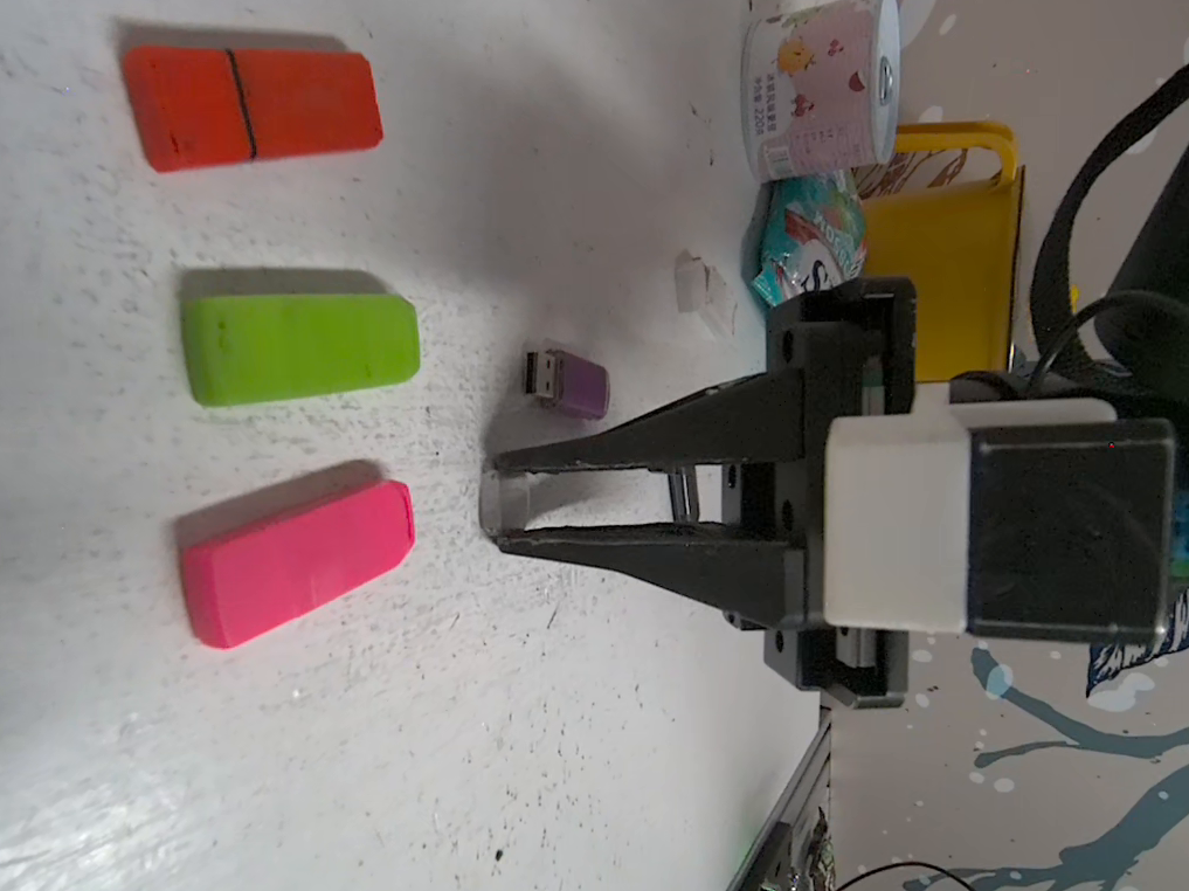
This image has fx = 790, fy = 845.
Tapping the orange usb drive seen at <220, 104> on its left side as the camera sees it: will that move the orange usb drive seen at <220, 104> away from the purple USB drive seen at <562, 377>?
No.
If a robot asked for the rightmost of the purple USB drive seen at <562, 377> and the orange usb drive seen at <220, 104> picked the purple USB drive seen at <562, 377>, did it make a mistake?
No.
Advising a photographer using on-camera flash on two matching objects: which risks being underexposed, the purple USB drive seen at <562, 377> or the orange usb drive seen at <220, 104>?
The purple USB drive.
